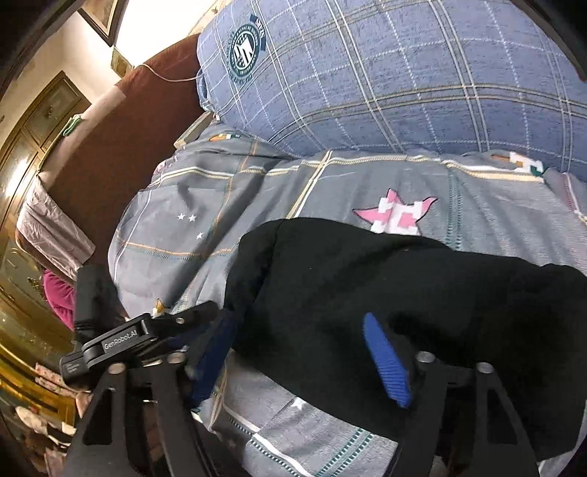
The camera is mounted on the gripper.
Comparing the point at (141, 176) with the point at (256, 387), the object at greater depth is the point at (141, 176).
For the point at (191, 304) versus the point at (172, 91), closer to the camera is the point at (191, 304).
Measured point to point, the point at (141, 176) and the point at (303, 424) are 71.0 cm apart.
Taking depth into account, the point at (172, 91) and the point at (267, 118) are 41.8 cm apart.
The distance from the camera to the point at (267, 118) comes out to 42.7 cm.
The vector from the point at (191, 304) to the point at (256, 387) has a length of 21.4 cm.
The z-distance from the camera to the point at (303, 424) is 15.5 cm.
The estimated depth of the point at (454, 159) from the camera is 23.9 cm.
